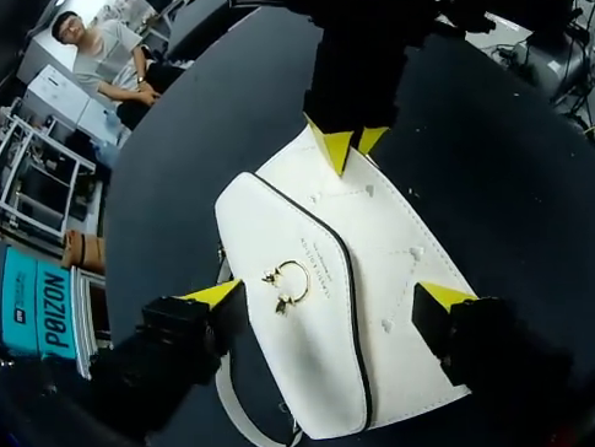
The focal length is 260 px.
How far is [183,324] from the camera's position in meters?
0.071

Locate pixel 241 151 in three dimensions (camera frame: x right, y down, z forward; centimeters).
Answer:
(-6.8, -8.3, 29.3)

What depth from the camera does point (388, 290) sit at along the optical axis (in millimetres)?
129

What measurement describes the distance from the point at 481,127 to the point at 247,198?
0.196 metres

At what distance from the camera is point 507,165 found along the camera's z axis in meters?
0.144

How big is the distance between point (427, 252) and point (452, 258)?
0.052m

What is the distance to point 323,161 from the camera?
0.570 ft

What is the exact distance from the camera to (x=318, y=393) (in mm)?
126

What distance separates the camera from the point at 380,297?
0.130 metres

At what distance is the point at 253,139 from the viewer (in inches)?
11.35

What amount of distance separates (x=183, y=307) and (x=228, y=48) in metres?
0.535

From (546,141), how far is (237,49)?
0.506 m

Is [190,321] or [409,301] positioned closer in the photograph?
[190,321]

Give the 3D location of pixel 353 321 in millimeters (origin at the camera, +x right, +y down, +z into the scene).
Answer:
(29, 53, 130)

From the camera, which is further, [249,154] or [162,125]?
[162,125]

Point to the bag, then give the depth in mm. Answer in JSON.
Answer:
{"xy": [349, 273], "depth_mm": 137}

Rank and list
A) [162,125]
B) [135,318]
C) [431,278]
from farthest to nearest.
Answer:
[162,125] → [135,318] → [431,278]

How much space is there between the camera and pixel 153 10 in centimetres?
254.5

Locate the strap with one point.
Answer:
(234, 412)
